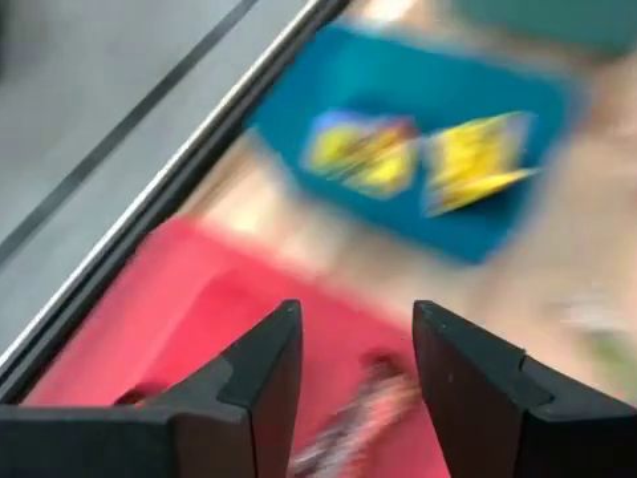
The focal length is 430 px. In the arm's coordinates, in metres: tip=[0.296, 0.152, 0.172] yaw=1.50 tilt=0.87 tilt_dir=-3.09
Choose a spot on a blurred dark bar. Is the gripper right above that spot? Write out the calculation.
Blurred dark bar: pixel (354, 412)
Where the gripper would land: (377, 407)
Gap right in the picture ≈ -0.013 m
Gap up in the picture ≈ -0.002 m
Picture right, in the arm's axes = (cos(yaw), sin(yaw)) = (cos(1.50), sin(1.50)) = (0.071, 0.997)
Picture up, in the arm's axes = (-sin(yaw), cos(yaw)) = (-0.997, 0.071)
Move = gap right · picture right + gap up · picture up = -0.013 · (0.071, 0.997) + (-0.002) · (-0.997, 0.071) = (0.001, -0.013) m
Target = tip + move = (0.296, 0.152) + (0.001, -0.013) = (0.297, 0.139) m
Distance to move = √(0.001² + (-0.013)²) = 0.013 m
Lined up (within 0.02 m)? 0.013 < 0.02, so yes
